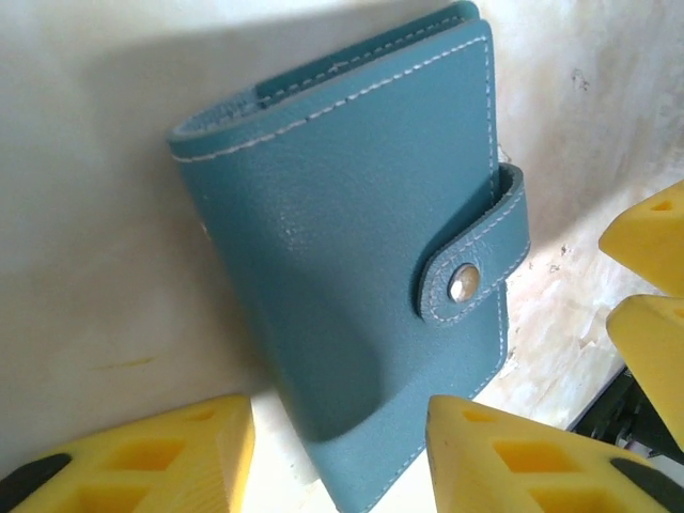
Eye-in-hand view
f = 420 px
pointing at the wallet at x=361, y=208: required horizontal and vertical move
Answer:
right 0.2 in; up 1.8 in
